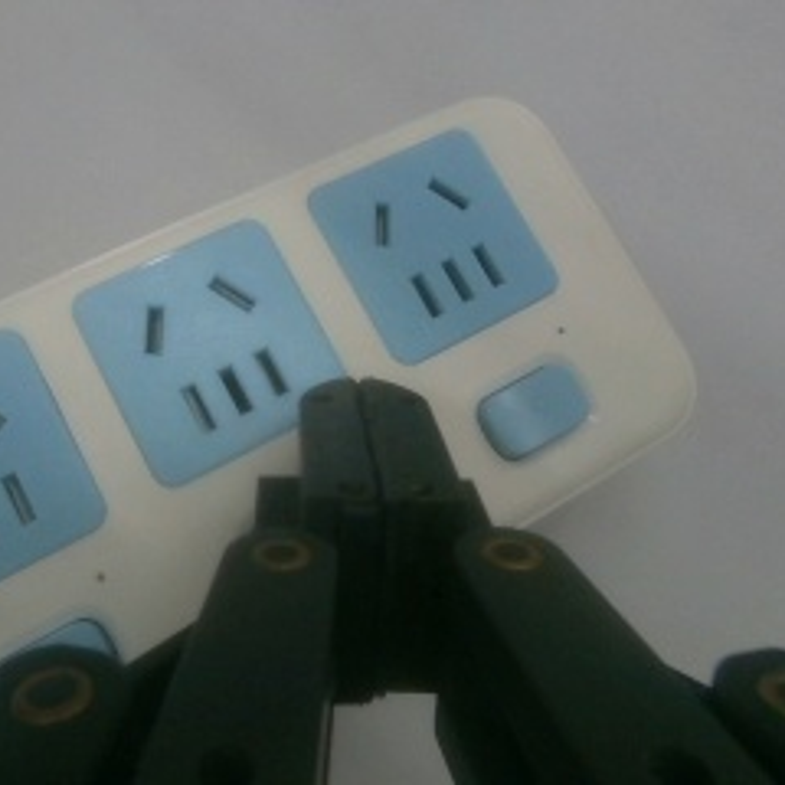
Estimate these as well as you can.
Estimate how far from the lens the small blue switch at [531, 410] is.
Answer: 11.5 cm
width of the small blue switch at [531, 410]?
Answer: 1.1 cm
